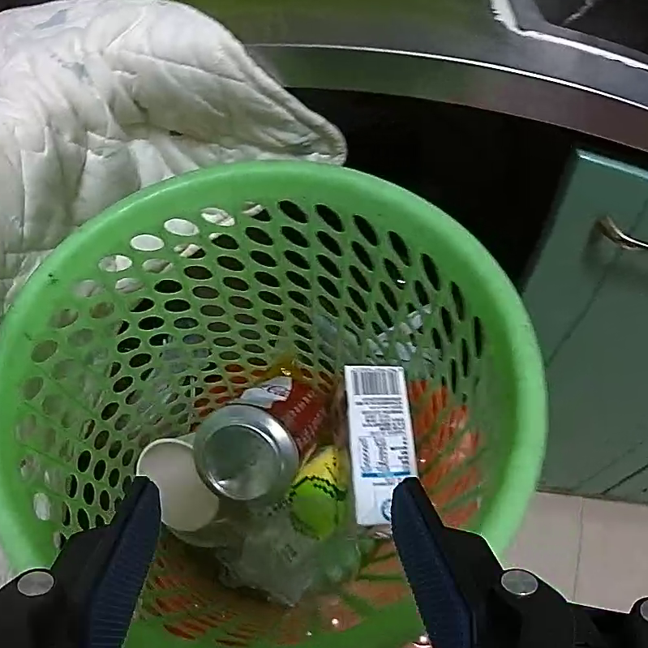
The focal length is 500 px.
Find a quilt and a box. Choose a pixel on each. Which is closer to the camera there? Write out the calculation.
Quilt: at (79, 101), depth ≈ 26.6 cm
Box: at (377, 436), depth ≈ 30.2 cm
Compare the depths: 26.6 < 30.2
Closer: quilt
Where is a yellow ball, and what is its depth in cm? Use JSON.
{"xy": [318, 487], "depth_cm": 32.8}
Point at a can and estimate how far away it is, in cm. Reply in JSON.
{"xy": [244, 449], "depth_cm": 28.2}
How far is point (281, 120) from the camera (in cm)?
30.1
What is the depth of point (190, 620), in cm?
22.0
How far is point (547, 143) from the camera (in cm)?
27.1
